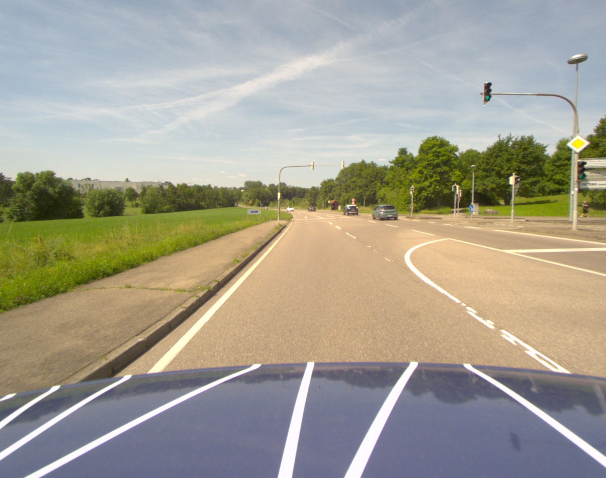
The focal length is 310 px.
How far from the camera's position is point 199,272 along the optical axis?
7454 mm

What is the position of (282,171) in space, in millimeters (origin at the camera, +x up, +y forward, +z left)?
(7587, 33360, 2185)

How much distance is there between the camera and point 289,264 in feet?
29.6

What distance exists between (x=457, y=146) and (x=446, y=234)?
50.4 metres

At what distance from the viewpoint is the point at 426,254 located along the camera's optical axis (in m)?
9.74

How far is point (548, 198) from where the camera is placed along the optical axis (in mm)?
56718

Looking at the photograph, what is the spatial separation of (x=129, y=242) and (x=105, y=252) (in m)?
1.36

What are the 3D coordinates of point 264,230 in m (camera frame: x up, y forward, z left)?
(0.56, 19.36, 2.39)

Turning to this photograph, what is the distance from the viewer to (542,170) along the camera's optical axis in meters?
50.2

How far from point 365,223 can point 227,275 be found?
63.9 feet

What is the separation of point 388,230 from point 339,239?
478cm

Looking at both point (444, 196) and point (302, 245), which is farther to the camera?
point (444, 196)

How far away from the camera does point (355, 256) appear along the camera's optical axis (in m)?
9.81

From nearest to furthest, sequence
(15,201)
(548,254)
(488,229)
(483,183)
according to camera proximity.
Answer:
(548,254), (488,229), (483,183), (15,201)

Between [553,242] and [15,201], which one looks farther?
[15,201]

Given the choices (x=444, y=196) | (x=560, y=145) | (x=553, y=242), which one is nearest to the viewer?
(x=553, y=242)

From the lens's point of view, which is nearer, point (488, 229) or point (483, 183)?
point (488, 229)

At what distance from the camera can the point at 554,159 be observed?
58683 mm

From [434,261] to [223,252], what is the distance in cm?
661

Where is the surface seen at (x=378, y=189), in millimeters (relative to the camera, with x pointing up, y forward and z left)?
(10486, 63692, -16130)

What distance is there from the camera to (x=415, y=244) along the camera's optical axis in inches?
473

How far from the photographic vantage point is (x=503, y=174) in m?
51.4

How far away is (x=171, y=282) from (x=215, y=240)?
7.55 meters
